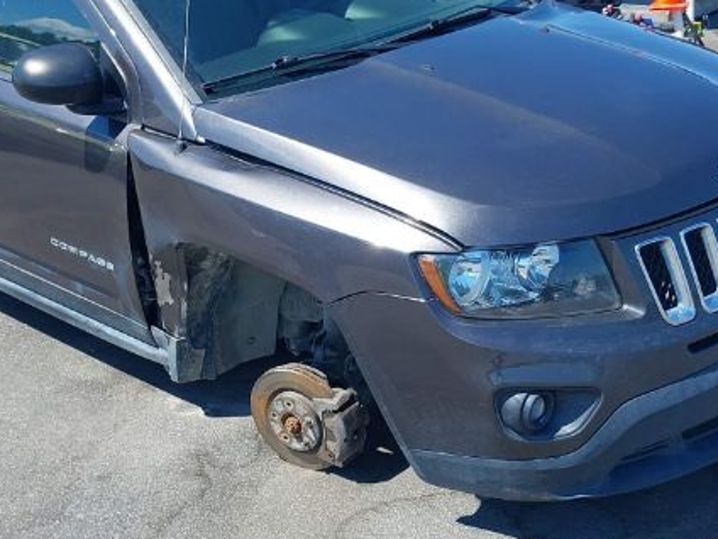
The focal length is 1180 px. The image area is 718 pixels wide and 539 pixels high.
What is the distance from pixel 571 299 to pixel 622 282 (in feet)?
0.44

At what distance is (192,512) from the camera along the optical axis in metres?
3.63

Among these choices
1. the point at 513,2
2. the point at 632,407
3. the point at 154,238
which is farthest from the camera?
the point at 513,2

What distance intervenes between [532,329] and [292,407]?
977 mm

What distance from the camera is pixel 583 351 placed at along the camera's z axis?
2981 millimetres

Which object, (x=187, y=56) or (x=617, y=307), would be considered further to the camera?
(x=187, y=56)

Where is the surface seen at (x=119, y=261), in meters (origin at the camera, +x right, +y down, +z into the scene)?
(-0.79, -0.02, 3.85)

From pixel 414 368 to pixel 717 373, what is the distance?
2.57 ft

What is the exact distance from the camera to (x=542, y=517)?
3.52m

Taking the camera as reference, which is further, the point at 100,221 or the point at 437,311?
the point at 100,221

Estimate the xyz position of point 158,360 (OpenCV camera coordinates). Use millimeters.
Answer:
(-674, 304, 3938)

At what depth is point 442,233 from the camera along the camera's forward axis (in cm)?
300

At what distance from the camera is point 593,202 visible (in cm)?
304

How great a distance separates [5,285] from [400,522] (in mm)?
1939

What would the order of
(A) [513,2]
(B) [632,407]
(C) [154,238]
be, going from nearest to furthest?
(B) [632,407] < (C) [154,238] < (A) [513,2]

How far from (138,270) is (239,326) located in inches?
14.9

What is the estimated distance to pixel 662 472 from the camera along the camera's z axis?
312cm

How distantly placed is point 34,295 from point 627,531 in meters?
2.30

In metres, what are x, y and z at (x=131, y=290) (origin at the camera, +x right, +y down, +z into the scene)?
(-0.75, 0.07, 3.86)

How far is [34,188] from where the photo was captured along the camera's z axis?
4076 millimetres

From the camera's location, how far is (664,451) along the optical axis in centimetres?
316

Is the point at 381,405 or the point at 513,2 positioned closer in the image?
the point at 381,405

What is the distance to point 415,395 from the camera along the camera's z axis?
3.14m
